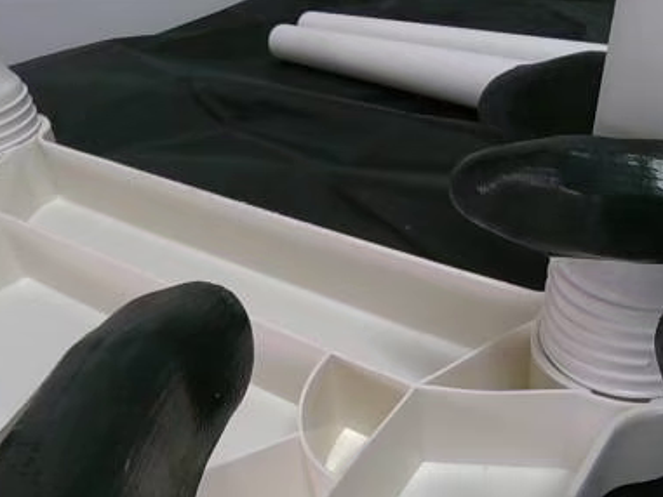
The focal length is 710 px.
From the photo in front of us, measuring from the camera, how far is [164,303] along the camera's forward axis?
0.292 ft

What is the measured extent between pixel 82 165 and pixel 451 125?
184 mm

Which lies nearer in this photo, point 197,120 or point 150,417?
point 150,417

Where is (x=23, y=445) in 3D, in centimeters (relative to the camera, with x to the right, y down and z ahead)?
(-2.7, 1.7, 6.3)

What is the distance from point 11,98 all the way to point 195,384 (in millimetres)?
279

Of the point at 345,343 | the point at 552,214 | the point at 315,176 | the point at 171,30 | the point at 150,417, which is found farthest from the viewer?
the point at 171,30

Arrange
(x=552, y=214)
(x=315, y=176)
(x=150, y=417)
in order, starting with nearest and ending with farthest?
(x=150, y=417) → (x=552, y=214) → (x=315, y=176)

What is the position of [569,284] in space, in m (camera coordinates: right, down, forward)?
(0.061, 0.009, 0.175)

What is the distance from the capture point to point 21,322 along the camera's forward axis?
0.880ft

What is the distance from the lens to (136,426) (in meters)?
0.07

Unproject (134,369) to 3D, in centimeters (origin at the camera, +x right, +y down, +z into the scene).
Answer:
(-2.0, 1.2, 7.4)

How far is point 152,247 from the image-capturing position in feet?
0.94

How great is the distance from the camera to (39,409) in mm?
68

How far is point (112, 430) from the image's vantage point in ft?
0.22

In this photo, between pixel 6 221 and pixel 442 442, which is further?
pixel 6 221

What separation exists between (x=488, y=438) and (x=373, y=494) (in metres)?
0.03

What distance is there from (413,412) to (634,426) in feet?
0.18

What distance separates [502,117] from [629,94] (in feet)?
0.22

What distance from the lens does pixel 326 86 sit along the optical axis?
17.70 inches

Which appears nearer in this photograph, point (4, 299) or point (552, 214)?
point (552, 214)

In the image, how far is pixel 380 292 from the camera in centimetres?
23.3

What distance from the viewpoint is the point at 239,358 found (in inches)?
3.81

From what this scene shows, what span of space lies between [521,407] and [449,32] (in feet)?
1.02
